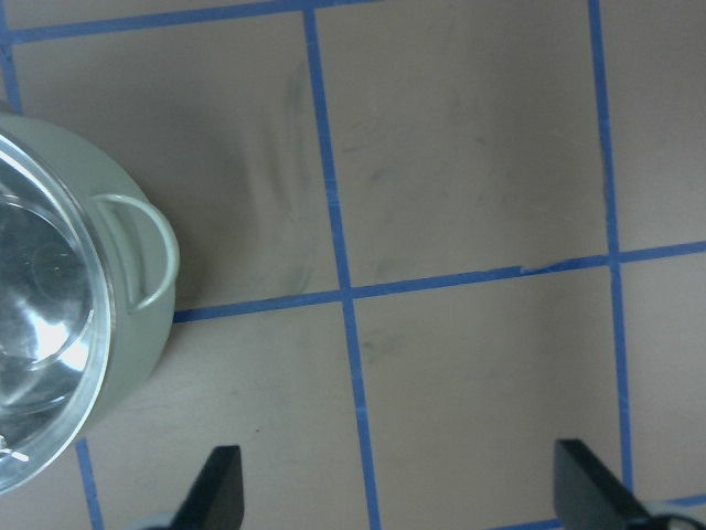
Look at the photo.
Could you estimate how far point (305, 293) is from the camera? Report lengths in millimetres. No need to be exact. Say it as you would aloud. Four hundred thirty-three millimetres.
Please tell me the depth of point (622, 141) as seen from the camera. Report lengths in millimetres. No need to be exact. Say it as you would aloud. Four hundred thirty-four millimetres.
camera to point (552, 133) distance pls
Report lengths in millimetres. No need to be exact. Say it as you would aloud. Four hundred thirty millimetres.
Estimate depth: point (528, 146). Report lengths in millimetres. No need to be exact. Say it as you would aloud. Four hundred thirty millimetres.
